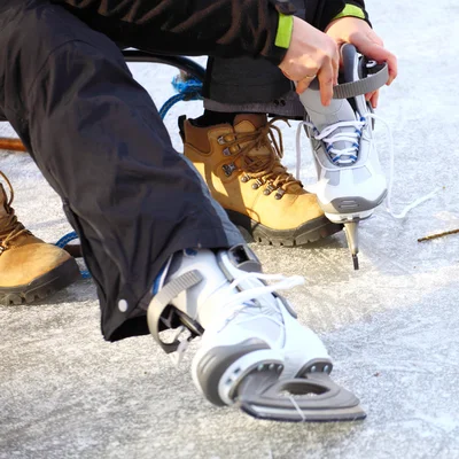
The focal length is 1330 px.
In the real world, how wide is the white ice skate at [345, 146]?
0.1 m, roughly.
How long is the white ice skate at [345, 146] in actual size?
It comes to about 0.3 m.
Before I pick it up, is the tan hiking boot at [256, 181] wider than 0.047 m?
yes
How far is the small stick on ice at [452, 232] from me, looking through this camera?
Its depth is about 2.0 m.
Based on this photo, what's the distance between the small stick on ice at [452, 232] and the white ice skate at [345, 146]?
The distance is about 0.2 m.
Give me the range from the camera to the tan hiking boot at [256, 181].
About 2.0 m.
